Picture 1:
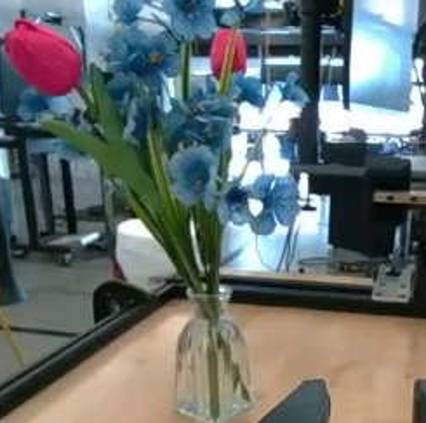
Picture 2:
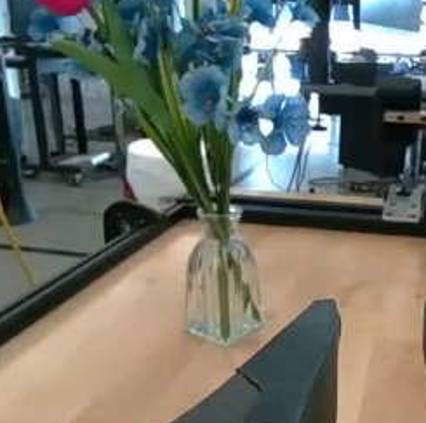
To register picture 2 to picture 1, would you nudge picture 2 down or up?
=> down
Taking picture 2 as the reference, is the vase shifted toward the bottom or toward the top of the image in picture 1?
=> toward the bottom
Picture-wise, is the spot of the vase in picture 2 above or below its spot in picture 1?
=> above
